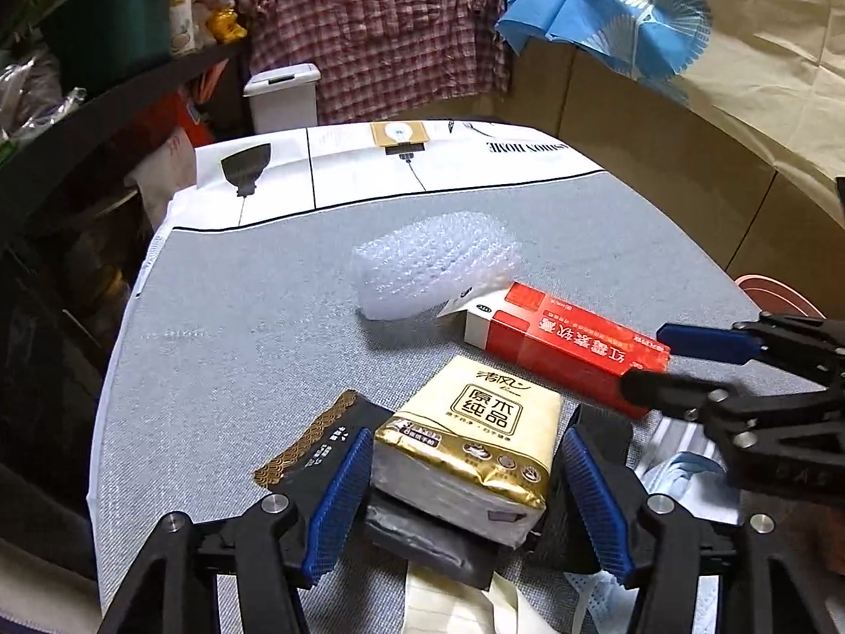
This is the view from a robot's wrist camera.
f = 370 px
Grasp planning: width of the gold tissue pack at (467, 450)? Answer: 5.2 centimetres.
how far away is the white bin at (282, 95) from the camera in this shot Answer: 66.6 centimetres.
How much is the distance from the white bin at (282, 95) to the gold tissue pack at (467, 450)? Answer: 93.3 centimetres.
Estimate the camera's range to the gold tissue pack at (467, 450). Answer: 10.7 centimetres.
